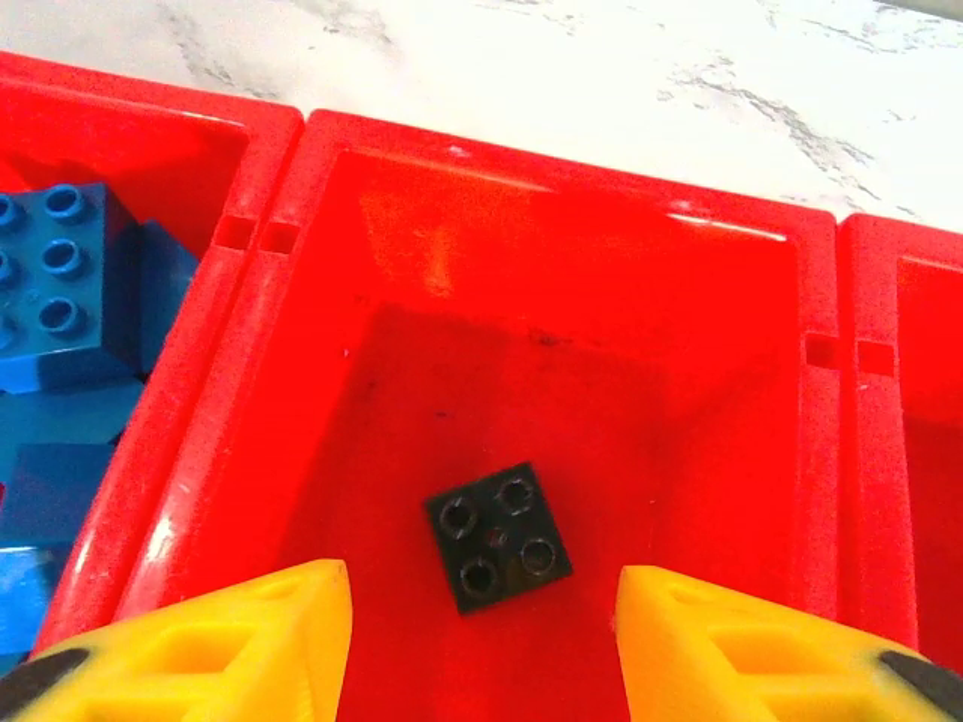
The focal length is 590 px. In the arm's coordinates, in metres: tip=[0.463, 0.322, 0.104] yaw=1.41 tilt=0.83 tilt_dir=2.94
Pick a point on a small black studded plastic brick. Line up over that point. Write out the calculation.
Small black studded plastic brick: pixel (497, 534)
Going straight down, the gripper lands at: (476, 602)
Gap right in the image ≈ 0.005 m
Gap up in the image ≈ 0.017 m
Image right, in the arm's axes = (cos(yaw), sin(yaw)) = (cos(1.41), sin(1.41)) = (0.160, 0.987)
Image up, in the arm's axes = (-sin(yaw), cos(yaw)) = (-0.987, 0.160)
Move = gap right × image right + gap up × image up = 0.005 × (0.160, 0.987) + 0.017 × (-0.987, 0.160) = (-0.016, 0.008) m
Target = tip + move = (0.463, 0.322) + (-0.016, 0.008) = (0.447, 0.330) m
Length of the move = √((-0.016)² + 0.008²) = 0.018 m
Lined up before moving (within 0.02 m)? 0.018 < 0.02, so yes
